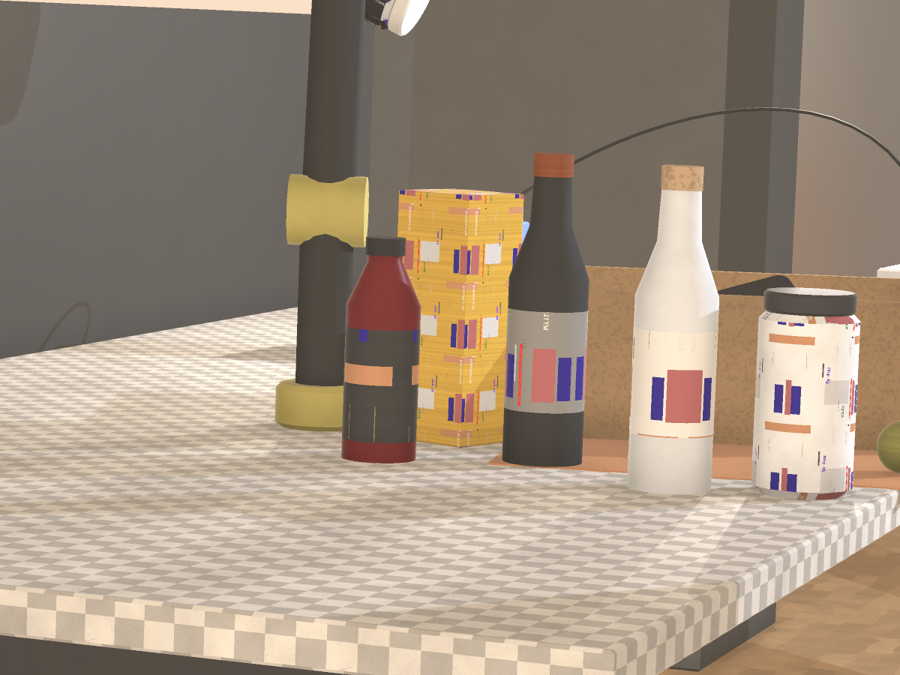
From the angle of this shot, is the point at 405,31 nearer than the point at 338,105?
No

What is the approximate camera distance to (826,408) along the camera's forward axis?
2.22 m

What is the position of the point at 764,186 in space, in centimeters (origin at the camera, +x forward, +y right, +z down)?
(499.0, 49.7, -23.9)

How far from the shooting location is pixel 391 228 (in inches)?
194.66

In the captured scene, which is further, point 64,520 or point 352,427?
point 352,427

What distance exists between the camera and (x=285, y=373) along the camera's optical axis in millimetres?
2920

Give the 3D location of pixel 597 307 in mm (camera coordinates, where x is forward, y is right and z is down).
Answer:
(2506, 117, -24)

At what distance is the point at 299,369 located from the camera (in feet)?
8.29

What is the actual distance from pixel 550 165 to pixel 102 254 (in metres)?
0.90

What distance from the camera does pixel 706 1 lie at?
4737 mm

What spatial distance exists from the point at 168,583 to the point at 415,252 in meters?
0.70

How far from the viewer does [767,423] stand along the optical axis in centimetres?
223.5

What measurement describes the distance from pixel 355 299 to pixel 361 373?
0.180ft

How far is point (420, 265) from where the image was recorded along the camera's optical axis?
2.46 metres

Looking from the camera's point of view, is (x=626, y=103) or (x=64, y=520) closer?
(x=64, y=520)

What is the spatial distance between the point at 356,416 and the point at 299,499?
0.663 feet

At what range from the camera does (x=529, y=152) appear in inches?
191.11
